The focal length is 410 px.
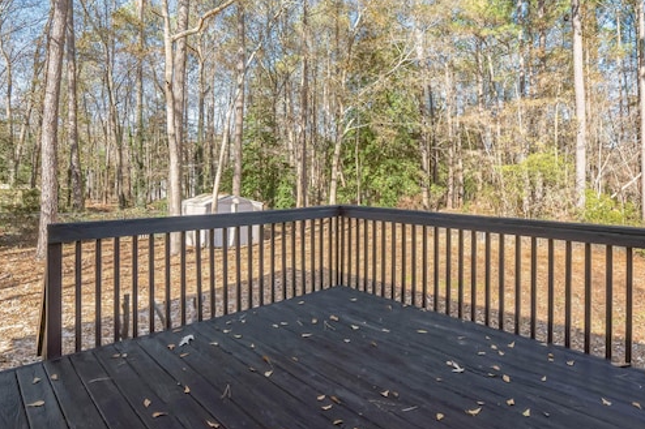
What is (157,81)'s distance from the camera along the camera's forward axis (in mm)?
16289

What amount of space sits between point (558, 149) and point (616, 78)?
5663 millimetres

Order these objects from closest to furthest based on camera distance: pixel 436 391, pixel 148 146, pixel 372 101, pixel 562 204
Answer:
1. pixel 436 391
2. pixel 562 204
3. pixel 372 101
4. pixel 148 146

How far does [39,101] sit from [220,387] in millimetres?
13608

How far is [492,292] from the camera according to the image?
624 cm

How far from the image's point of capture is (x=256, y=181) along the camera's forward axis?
53.2 feet

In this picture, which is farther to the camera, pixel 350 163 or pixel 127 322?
pixel 350 163

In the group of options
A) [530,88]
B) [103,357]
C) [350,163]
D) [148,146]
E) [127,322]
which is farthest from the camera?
[148,146]

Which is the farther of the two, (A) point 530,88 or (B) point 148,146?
(B) point 148,146

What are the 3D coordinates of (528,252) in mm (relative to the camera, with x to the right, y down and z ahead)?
(4411, 800, 8616)

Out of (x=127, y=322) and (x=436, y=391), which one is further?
(x=127, y=322)

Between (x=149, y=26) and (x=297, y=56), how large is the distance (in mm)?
5630

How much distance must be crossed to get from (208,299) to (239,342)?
3313 mm

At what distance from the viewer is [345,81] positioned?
1154 centimetres

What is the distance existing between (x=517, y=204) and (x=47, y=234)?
9.11 metres

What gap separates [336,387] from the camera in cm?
222

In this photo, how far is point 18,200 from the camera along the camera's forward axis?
403 inches

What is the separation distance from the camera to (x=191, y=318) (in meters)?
5.12

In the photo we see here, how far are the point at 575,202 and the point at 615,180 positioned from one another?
3350 mm

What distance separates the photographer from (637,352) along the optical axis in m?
4.01

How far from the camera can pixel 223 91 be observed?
744 inches

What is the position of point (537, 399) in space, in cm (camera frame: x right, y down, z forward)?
(108, 92, 205)

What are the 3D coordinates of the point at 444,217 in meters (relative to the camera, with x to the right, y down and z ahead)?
(1.01, 0.02, 3.33)
